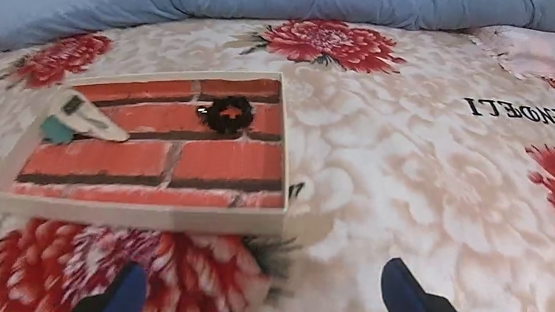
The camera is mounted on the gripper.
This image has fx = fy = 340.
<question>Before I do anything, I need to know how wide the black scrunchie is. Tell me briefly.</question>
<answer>6.0 centimeters or so.</answer>
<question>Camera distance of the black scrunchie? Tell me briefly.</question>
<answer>Depth: 40.4 centimeters.</answer>
